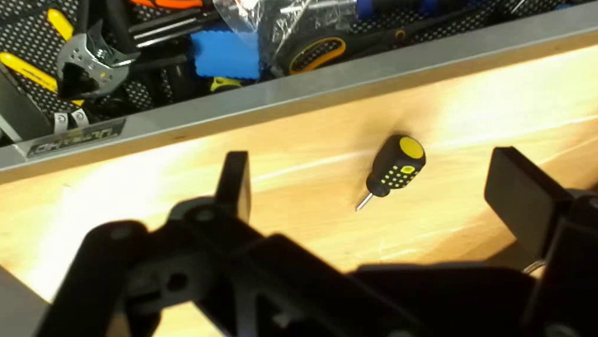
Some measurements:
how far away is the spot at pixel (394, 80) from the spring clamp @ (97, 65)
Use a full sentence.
Measured in 3D, the distance from the spring clamp @ (97, 65) to the spot at pixel (394, 80) is 10.9 inches.
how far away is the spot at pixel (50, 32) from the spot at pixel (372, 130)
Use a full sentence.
Measured in 3D, the distance from the spot at pixel (372, 130) to the spot at pixel (50, 32) is 12.8 inches.
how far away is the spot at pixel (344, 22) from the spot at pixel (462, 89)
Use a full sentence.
Measured in 3D, the distance from the spot at pixel (462, 89) to the spot at pixel (344, 22) is 5.5 inches.
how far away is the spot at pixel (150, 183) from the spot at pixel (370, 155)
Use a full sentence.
Measured in 3D, the distance from the spot at pixel (370, 155) to the spot at pixel (150, 183) is 8.5 inches.
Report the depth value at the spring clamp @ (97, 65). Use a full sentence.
Along the camera's viewing axis, the spring clamp @ (97, 65) is 15.8 inches out.
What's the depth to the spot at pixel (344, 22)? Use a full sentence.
The photo places the spot at pixel (344, 22) at a depth of 17.6 inches.
